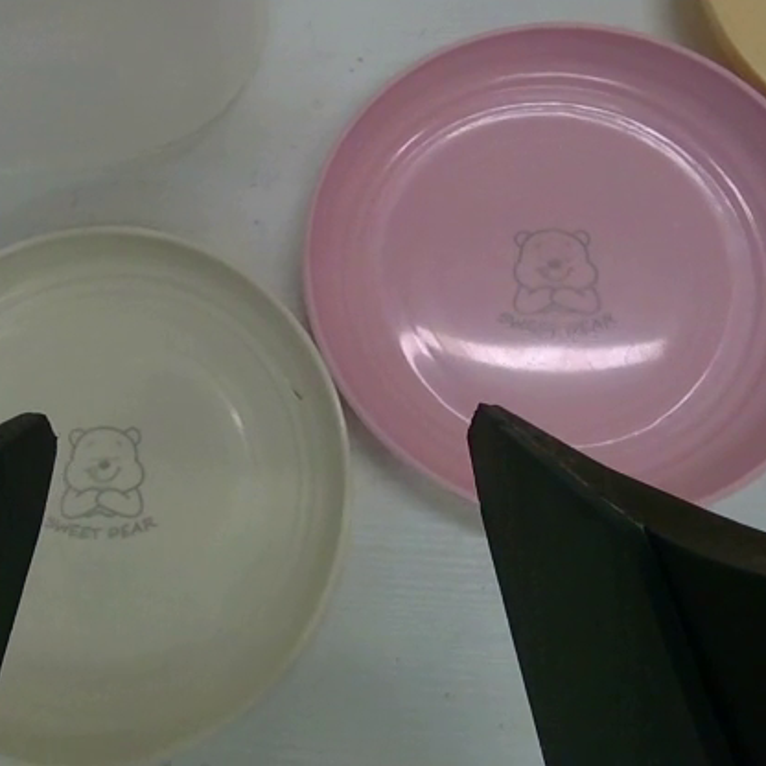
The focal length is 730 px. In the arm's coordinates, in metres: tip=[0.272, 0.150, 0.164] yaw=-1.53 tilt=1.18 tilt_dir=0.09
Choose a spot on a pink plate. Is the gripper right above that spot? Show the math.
Pink plate: pixel (568, 262)
Where the gripper would land: (314, 487)
Error right in the picture: about 0.105 m
Error up in the picture: about 0.087 m
Picture right, in the arm's axes = (cos(yaw), sin(yaw)) = (cos(-1.53), sin(-1.53)) = (0.041, -0.999)
Picture up, in the arm's axes = (-sin(yaw), cos(yaw)) = (0.999, 0.041)
Move = error right * picture right + error up * picture up = 0.105 * (0.041, -0.999) + 0.087 * (0.999, 0.041) = (0.091, -0.101) m
Goal = tip + move = (0.272, 0.150) + (0.091, -0.101) = (0.363, 0.049) m
Length of the move = sqrt(0.091^2 + (-0.101)^2) = 0.136 m
Lined up (within 0.02 m)? 0.136 >= 0.02, so no
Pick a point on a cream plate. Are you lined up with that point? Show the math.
Cream plate: pixel (107, 474)
Where the gripper would land: (314, 487)
Error right in the picture: about -0.084 m
Error up in the picture: about 0.006 m
Picture right, in the arm's axes = (cos(yaw), sin(yaw)) = (cos(-1.53), sin(-1.53)) = (0.041, -0.999)
Picture up, in the arm's axes = (-sin(yaw), cos(yaw)) = (0.999, 0.041)
Move = error right * picture right + error up * picture up = -0.084 * (0.041, -0.999) + 0.006 * (0.999, 0.041) = (0.003, 0.084) m
Goal = tip + move = (0.272, 0.150) + (0.003, 0.084) = (0.275, 0.234) m
Length of the move = sqrt(0.003^2 + 0.084^2) = 0.084 m
Lined up (within 0.02 m)? 0.084 >= 0.02, so no
